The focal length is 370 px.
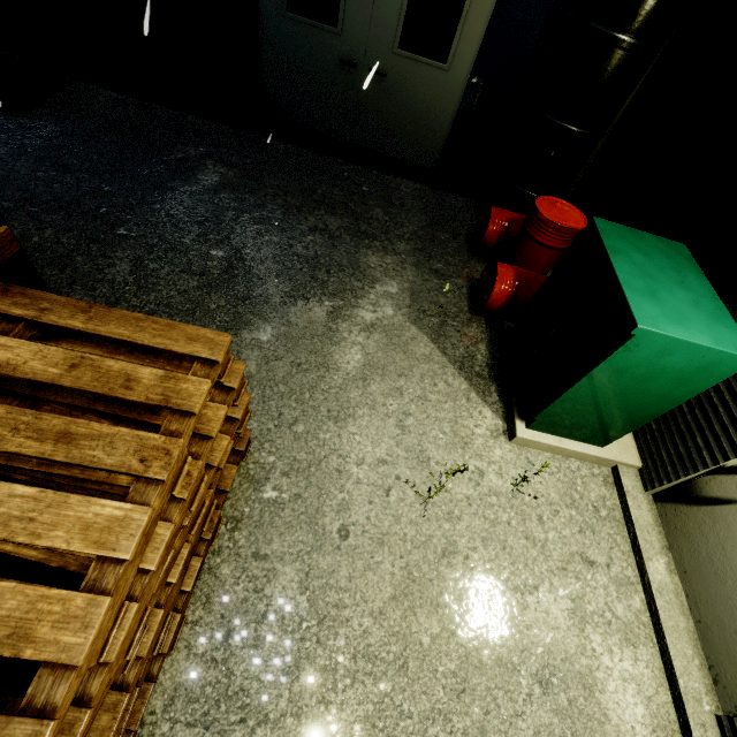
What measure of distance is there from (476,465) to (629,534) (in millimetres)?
1426

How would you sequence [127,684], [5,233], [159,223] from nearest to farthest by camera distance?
[127,684], [5,233], [159,223]

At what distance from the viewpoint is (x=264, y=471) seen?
9.31 feet

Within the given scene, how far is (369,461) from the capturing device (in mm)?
3072

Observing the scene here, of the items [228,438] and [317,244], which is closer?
[228,438]

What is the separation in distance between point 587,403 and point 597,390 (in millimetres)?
180

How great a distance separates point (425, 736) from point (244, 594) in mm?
1346

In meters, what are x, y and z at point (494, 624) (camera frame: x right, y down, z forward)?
(0.88, 1.79, 2.57)

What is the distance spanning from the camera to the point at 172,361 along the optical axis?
1.96m

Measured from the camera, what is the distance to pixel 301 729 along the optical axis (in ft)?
6.77

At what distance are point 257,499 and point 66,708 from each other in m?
1.60

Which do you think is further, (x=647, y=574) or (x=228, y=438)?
(x=647, y=574)

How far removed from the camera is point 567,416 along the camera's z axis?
318 centimetres

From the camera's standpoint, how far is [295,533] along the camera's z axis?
2633mm

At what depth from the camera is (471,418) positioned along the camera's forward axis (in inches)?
140

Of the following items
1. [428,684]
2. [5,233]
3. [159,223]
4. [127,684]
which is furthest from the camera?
[159,223]

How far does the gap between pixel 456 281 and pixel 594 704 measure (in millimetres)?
4078

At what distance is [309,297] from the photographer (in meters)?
4.01

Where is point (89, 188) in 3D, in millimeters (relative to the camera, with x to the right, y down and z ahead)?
(-3230, -2084, 4262)

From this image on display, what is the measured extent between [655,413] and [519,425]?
1.03 metres

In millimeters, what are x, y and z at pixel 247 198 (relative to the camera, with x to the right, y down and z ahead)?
(-1583, -2213, 4801)

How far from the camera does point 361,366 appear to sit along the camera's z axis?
11.9ft
